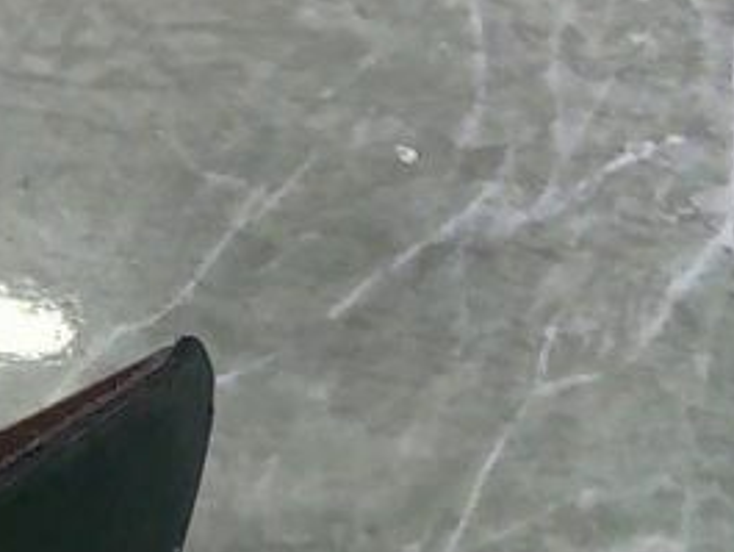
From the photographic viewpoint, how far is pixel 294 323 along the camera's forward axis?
1.249ft

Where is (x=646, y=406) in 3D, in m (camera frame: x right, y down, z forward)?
(0.110, 0.051, 0.419)

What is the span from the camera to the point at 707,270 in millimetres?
436

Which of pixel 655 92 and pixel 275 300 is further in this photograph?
pixel 655 92

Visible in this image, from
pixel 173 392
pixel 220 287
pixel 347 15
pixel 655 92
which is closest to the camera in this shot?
pixel 173 392

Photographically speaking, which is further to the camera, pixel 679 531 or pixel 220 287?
pixel 679 531

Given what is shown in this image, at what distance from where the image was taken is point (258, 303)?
378 millimetres

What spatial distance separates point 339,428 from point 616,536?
0.117 m

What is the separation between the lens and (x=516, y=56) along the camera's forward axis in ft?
1.380

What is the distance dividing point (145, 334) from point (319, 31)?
0.123 metres

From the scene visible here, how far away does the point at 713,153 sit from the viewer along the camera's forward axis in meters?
0.444

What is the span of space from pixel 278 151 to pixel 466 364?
10.2 cm

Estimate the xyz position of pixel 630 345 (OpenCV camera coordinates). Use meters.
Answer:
(0.104, 0.027, 0.420)

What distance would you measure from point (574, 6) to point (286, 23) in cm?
12.0

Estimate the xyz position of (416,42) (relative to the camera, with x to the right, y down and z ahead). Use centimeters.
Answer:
(1.9, -8.7, 40.8)

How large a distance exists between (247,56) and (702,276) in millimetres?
200

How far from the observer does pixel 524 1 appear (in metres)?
0.424

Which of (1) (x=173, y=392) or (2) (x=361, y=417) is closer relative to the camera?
(1) (x=173, y=392)

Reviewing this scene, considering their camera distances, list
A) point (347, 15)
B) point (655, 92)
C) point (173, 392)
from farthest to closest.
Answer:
point (655, 92) → point (347, 15) → point (173, 392)

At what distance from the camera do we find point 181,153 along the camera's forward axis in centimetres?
37.6

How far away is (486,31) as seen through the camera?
41.7cm

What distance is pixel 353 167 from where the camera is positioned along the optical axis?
39.4 cm

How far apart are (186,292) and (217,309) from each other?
0.011 m
